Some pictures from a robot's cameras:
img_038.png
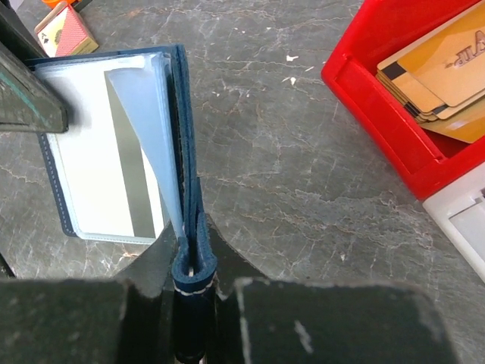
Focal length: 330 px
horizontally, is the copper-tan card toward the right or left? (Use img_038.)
right
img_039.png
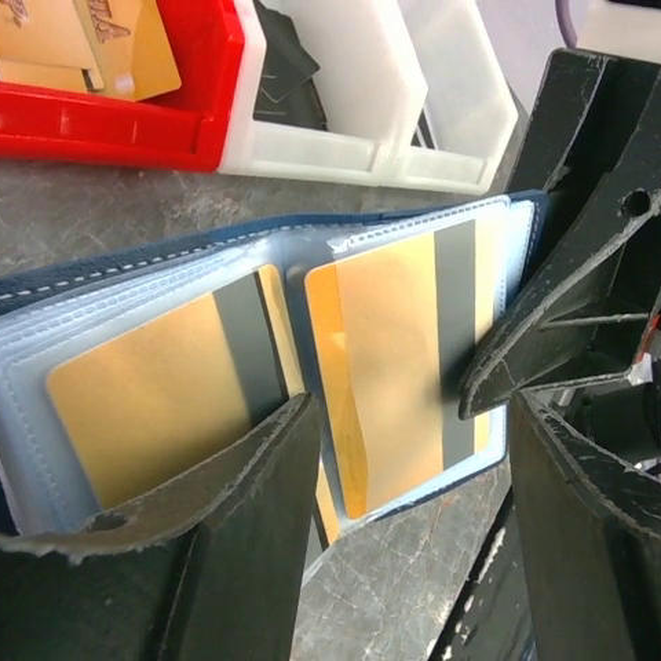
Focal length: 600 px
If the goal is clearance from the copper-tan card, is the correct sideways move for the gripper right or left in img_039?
right
